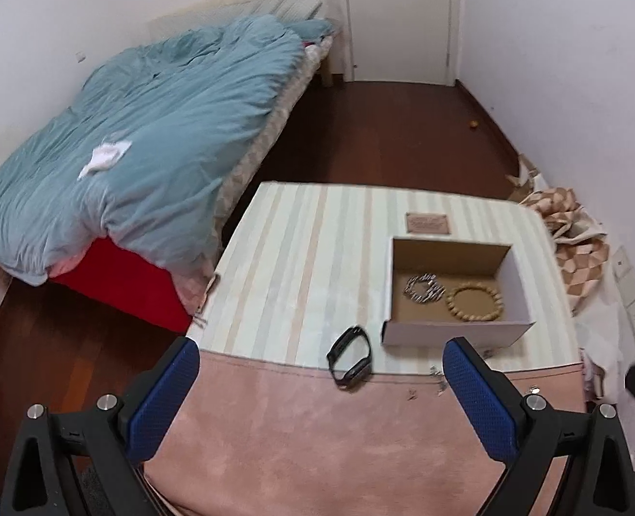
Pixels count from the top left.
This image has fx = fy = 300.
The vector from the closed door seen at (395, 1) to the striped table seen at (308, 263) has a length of 230.9 cm.
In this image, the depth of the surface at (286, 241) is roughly 48.4 cm.
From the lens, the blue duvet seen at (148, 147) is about 45.5 cm away.
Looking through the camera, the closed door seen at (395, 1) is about 156.0 cm away.
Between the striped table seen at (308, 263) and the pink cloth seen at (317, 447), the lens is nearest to the pink cloth.
